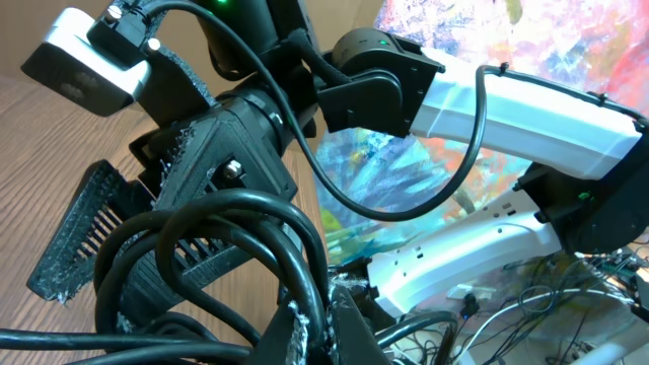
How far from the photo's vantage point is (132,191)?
0.210 metres

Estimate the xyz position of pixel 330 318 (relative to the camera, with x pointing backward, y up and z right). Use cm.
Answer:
(-7.4, -3.0, 0.1)

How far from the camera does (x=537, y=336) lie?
1.381m

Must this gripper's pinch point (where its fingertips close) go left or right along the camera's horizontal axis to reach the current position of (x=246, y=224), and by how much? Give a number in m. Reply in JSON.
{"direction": "left", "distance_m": 0.020}

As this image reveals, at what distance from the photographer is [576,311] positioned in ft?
3.746

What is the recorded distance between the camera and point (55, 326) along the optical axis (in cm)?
38.2

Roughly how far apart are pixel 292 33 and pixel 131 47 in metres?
0.104

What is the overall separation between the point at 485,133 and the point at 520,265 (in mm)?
1431

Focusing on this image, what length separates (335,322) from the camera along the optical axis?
2.71 inches

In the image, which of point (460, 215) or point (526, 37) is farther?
point (460, 215)

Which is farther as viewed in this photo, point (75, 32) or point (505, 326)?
point (505, 326)

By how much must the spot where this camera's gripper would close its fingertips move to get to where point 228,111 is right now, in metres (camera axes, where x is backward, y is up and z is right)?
(-0.044, 0.064, -0.040)

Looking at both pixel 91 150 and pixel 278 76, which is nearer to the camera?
pixel 278 76

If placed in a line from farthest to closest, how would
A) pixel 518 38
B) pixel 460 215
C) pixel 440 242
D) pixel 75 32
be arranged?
pixel 460 215
pixel 518 38
pixel 440 242
pixel 75 32

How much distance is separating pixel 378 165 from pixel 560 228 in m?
0.705

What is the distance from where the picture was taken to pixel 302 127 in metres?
0.255

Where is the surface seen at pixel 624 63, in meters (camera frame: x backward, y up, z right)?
(-0.919, 0.337, 0.840)

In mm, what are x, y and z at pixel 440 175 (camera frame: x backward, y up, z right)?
(-1061, 23, 371)

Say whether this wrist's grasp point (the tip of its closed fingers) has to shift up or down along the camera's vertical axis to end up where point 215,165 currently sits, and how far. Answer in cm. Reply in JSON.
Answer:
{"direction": "up", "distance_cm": 4.1}

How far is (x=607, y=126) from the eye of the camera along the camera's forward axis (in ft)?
0.832

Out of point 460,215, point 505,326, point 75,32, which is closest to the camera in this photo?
point 75,32

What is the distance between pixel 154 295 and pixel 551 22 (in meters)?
1.037

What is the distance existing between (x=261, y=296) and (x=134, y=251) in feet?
1.454

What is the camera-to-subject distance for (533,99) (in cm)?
24.4

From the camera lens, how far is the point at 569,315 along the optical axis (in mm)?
1177

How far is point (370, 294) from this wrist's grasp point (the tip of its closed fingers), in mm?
294

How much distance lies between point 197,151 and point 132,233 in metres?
0.038
